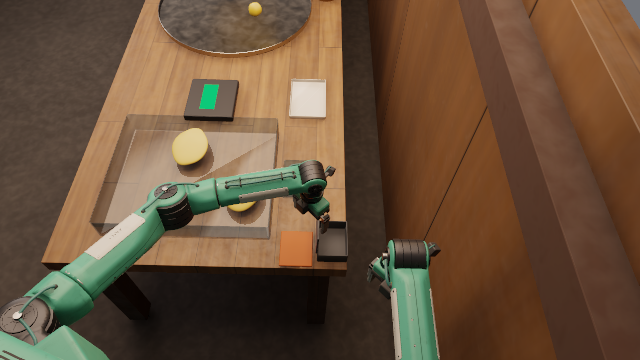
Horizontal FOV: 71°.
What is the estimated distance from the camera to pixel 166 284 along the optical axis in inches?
85.64

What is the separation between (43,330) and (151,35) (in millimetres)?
1635

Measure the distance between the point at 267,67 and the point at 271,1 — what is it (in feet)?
1.615

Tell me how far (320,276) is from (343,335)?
578 mm

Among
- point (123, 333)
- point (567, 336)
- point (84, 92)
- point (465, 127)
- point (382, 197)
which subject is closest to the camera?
point (567, 336)

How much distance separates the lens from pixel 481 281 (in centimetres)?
101.8

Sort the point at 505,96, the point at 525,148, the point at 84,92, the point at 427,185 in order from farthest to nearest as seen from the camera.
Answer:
the point at 84,92 → the point at 427,185 → the point at 505,96 → the point at 525,148

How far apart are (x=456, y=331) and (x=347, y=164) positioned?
1533 mm

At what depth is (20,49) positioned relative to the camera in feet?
10.221

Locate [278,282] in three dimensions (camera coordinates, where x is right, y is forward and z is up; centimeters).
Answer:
(-20.4, 219.6, -50.3)

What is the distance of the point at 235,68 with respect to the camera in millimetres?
2011

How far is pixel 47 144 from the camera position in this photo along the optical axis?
8.680ft

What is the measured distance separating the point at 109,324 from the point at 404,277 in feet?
5.666

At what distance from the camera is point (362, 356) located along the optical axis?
2.009 meters

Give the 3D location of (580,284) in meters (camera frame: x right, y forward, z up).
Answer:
(0.308, 0.529, -0.123)

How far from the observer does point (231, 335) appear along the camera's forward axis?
2.046m

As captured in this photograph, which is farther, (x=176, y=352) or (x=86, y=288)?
(x=176, y=352)

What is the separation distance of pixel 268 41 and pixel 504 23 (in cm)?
147.3

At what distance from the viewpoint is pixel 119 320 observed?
6.793 feet

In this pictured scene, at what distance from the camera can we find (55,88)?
2909mm

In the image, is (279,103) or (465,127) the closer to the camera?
(465,127)

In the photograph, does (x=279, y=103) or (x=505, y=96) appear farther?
(x=279, y=103)

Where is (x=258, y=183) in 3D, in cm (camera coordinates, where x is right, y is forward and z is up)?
(-15.8, 114.7, -0.9)
